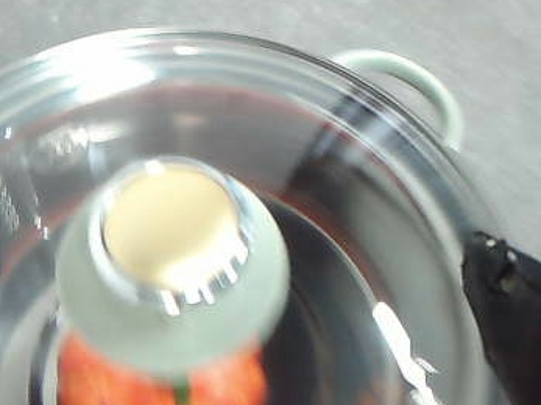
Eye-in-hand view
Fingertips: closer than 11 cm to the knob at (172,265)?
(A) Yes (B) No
(A) Yes

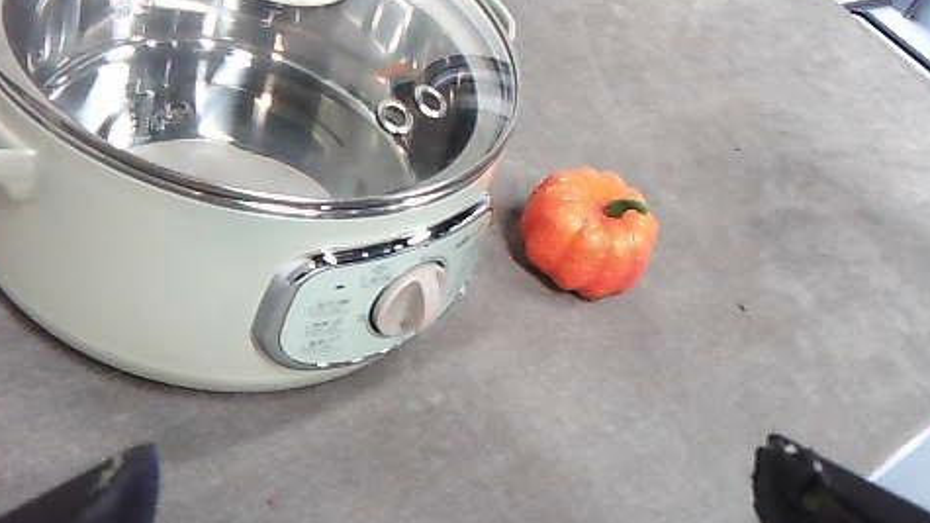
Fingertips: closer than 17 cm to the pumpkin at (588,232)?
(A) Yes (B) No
(B) No

